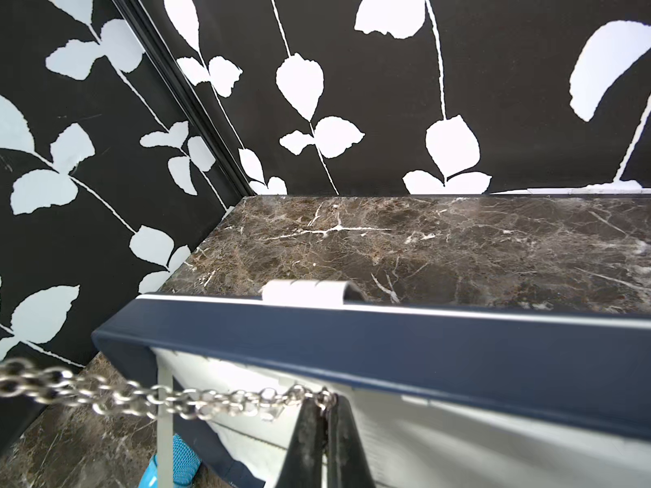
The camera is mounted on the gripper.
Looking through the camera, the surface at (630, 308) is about 25.5 cm away.
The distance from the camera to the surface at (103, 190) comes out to 52.7 cm.
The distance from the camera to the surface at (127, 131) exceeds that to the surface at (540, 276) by 24.6 cm.
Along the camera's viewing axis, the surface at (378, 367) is 7.4 cm out.
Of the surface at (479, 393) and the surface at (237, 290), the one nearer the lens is the surface at (479, 393).
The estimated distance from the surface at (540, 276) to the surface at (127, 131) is 72.6 cm.
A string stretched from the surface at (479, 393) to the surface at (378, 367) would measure 2.4 cm.
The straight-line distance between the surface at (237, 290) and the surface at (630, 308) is 49.6 cm.
